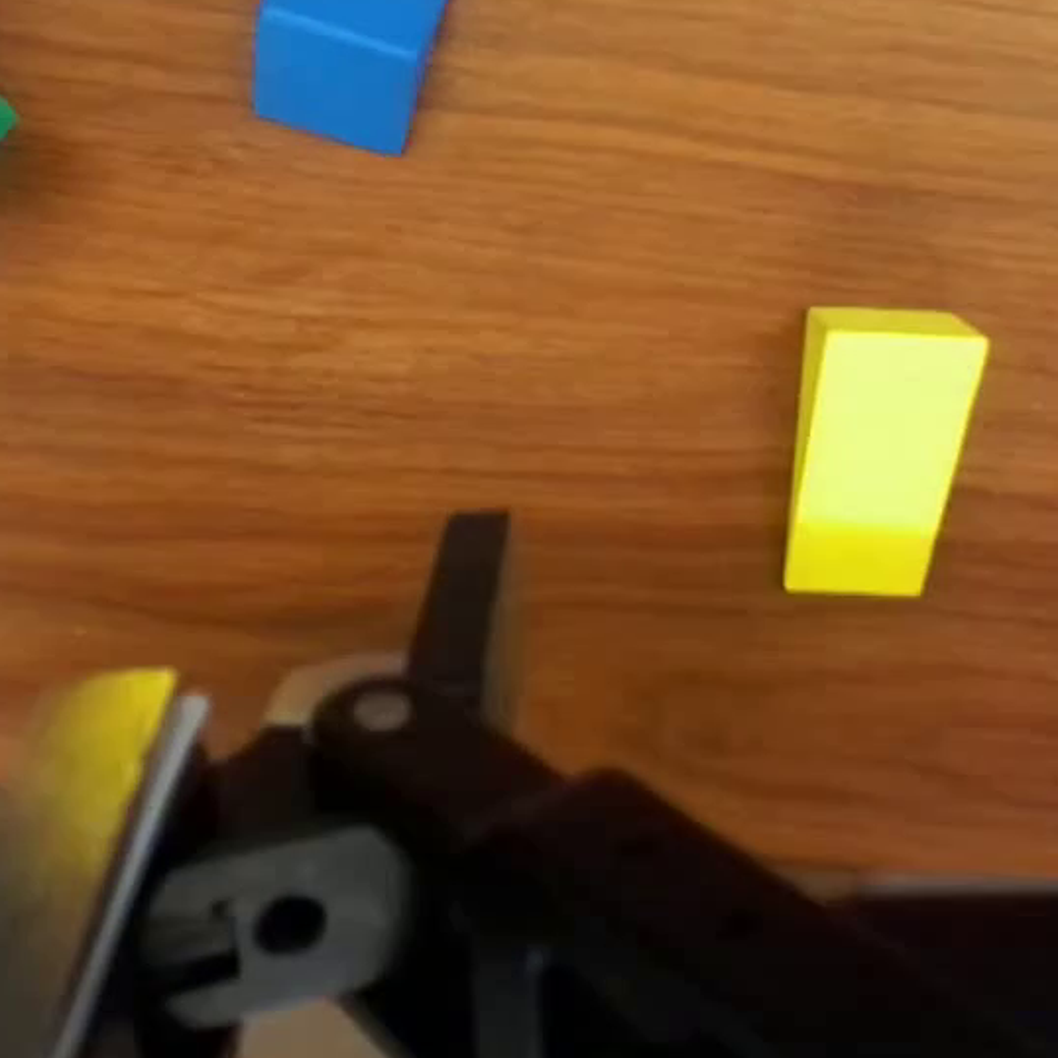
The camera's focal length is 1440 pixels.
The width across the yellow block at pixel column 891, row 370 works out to 30 millimeters.
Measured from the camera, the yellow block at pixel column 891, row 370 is 266 millimeters away.
